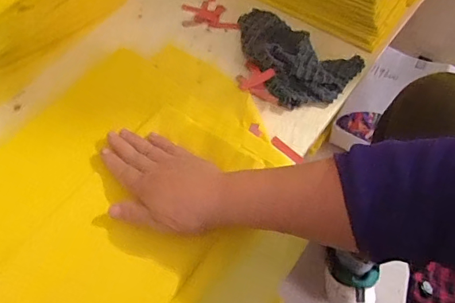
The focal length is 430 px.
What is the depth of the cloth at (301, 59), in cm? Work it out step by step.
Opposite edges: (238, 17), (356, 76)
True size ≈ 17.8 cm
Size in the image = sqrt((356 - 238)^2 + (76 - 17)^2) = 132 px
Distance = focal length * true size / size in the image = 430 * 17.8 / 132 = 58.0 cm
